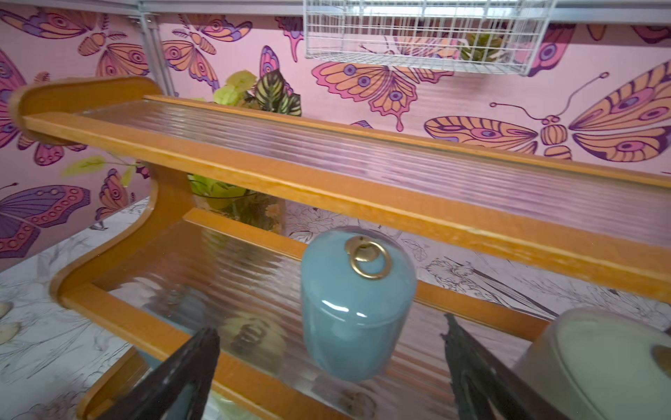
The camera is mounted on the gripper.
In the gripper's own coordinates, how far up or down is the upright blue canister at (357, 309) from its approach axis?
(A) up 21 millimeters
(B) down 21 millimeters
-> (B) down 21 millimeters
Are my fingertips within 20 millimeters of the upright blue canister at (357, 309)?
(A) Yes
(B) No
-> (B) No
